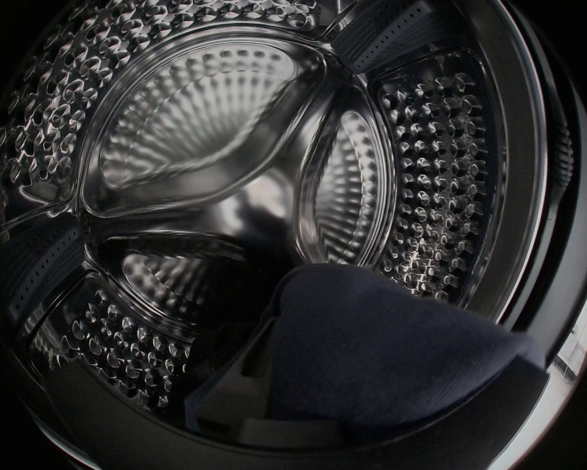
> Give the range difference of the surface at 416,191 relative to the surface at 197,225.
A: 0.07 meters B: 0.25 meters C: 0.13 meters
A
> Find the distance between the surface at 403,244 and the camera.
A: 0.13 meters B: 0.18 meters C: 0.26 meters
C
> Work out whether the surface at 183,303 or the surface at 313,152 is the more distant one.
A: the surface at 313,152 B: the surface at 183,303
B
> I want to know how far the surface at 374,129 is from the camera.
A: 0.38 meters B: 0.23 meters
B
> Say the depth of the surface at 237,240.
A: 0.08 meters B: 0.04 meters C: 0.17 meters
C
